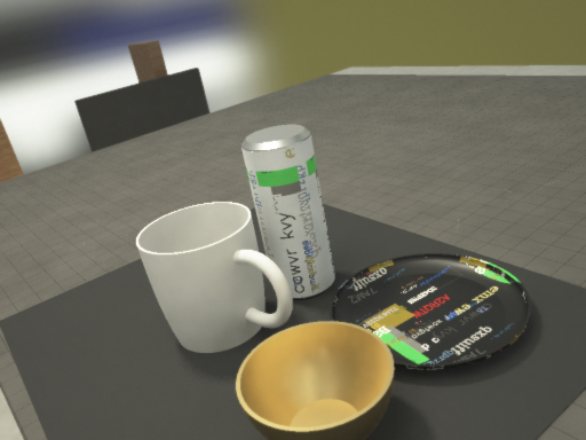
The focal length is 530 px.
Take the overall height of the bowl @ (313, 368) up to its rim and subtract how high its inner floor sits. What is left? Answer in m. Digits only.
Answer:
0.041
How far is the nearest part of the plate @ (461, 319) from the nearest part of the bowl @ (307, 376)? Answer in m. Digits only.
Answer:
0.018
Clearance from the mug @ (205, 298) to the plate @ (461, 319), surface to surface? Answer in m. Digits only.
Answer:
0.032
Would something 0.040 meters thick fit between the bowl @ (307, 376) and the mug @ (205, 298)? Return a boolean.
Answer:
False
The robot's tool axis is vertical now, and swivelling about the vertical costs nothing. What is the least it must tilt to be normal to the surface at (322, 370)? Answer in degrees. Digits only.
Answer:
57
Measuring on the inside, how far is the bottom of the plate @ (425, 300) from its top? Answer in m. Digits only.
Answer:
0.010
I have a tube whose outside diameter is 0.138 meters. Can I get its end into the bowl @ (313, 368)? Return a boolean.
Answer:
False
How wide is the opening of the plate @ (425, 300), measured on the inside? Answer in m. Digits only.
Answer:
0.134
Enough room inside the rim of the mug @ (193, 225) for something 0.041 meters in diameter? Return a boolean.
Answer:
True
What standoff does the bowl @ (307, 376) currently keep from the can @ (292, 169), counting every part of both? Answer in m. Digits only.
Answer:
0.091
